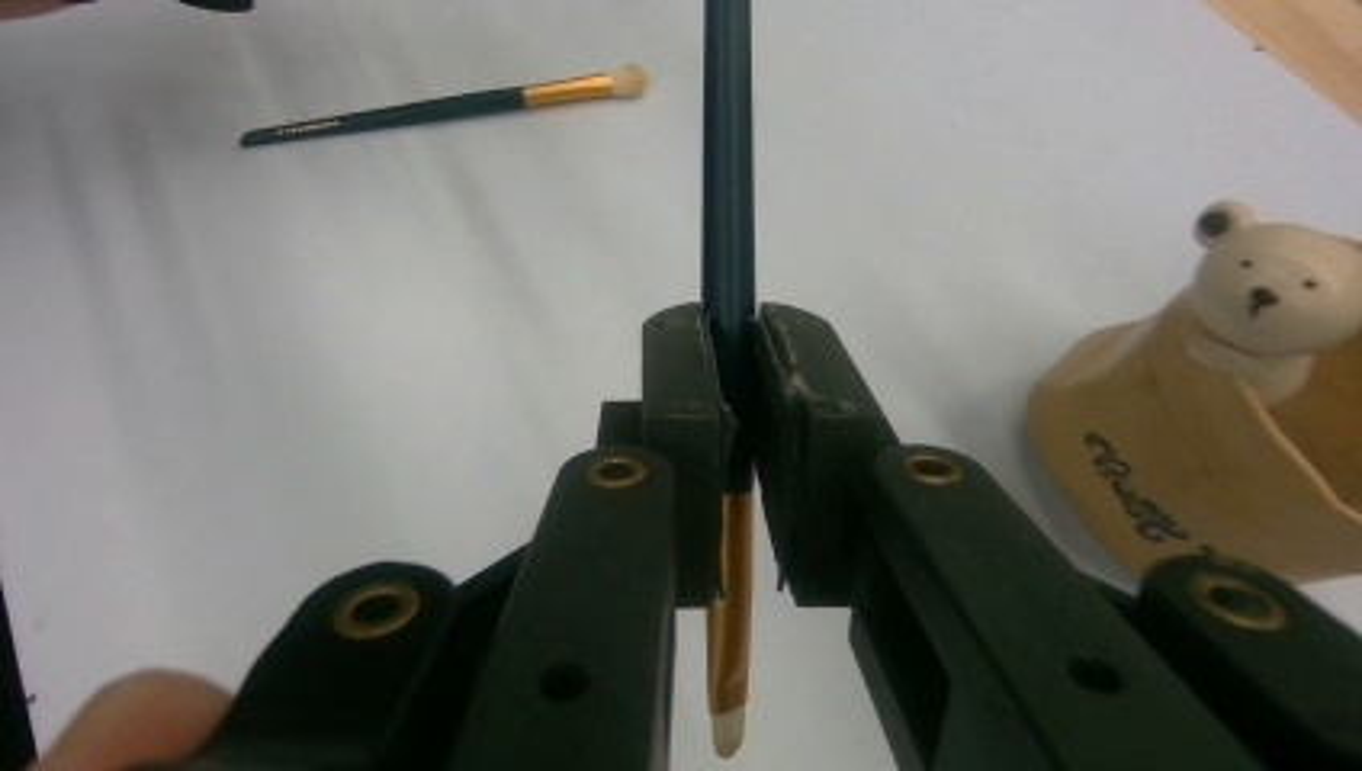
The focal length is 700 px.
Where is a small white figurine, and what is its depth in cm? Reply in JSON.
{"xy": [1273, 293], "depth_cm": 13.3}
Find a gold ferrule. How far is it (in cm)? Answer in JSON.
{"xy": [592, 88], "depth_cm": 27.2}
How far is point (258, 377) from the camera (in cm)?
22.7
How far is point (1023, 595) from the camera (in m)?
0.057
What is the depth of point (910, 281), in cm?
24.6
